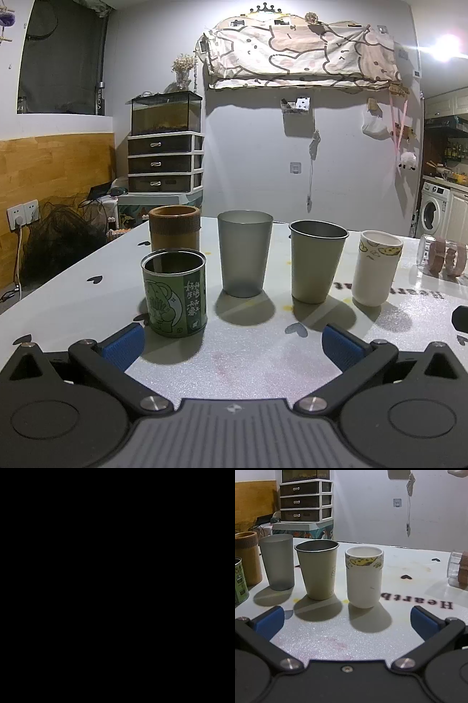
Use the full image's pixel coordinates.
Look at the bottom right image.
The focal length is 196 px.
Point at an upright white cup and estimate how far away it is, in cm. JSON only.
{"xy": [364, 576], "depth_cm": 30.7}
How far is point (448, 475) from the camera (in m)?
1.011
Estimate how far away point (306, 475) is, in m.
1.189
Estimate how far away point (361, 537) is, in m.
1.382
